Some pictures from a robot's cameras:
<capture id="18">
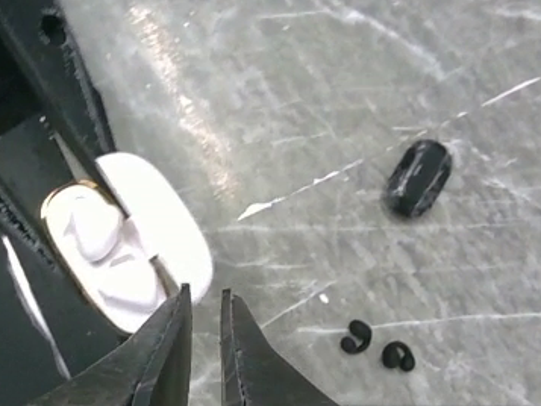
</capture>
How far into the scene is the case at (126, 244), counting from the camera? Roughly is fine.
I'd estimate 180 mm.
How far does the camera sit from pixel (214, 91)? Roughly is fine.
It's 476 mm away.
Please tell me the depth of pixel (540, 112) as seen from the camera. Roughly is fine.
It's about 532 mm away.
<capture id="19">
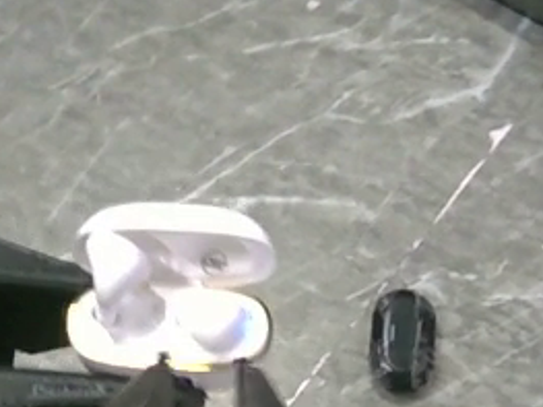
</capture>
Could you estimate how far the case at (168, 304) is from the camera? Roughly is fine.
The case at (168, 304) sits about 213 mm away.
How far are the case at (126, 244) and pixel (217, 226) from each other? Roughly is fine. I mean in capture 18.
I get 279 mm.
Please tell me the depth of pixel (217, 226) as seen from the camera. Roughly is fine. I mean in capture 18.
It's about 459 mm away.
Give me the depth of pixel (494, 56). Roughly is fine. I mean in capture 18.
Around 531 mm.
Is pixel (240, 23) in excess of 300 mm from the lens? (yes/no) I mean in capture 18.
Yes
